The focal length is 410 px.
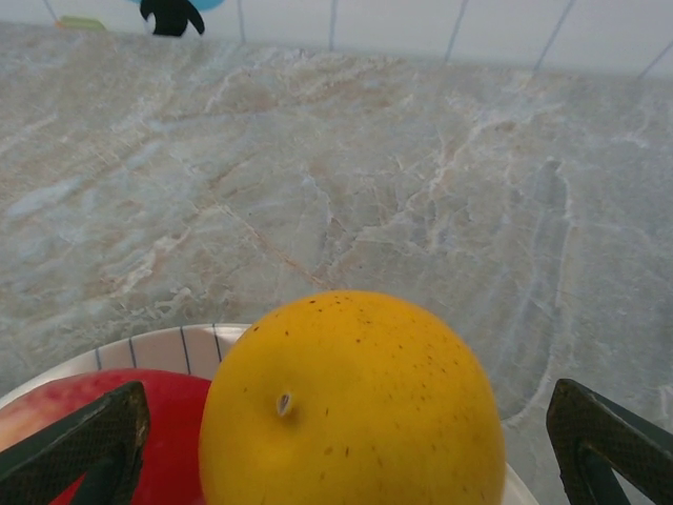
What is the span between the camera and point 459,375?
0.09m

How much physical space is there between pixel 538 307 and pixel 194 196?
0.17 m

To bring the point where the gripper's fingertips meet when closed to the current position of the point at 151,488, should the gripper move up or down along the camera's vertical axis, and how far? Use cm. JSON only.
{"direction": "down", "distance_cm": 2.8}

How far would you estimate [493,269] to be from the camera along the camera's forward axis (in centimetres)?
18.7

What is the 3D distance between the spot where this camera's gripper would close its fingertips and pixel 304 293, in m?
0.09

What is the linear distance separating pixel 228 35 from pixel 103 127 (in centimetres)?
10.7

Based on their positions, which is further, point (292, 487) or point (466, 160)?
point (466, 160)

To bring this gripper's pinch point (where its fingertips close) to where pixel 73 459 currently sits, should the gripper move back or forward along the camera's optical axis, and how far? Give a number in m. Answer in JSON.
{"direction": "back", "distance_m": 0.025}

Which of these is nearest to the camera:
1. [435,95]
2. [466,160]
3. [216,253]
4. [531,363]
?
[531,363]

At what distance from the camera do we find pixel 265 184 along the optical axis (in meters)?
0.21

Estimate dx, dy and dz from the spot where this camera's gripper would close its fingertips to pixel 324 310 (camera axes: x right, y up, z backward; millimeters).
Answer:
(-6, 21, -5)

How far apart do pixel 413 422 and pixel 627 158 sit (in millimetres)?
212

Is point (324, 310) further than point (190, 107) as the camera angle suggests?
No

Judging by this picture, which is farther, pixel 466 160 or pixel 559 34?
pixel 559 34

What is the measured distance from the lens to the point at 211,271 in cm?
18.4

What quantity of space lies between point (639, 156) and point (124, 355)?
0.874 ft

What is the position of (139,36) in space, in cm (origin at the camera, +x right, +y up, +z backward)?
(-12.6, 13.6, -25.4)

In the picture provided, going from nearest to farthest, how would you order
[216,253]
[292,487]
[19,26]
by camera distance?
[292,487] → [216,253] → [19,26]

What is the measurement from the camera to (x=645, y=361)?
170mm

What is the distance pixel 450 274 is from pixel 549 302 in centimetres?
4.5

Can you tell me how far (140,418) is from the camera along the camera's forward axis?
9.2 cm

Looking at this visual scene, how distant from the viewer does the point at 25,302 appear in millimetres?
176

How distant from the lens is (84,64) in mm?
242

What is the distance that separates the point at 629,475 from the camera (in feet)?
0.22

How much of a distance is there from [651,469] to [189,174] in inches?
8.05

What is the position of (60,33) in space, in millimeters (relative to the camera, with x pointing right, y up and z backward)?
(-175, 137, -254)

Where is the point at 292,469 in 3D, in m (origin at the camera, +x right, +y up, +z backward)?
(-0.009, -0.042, -0.080)
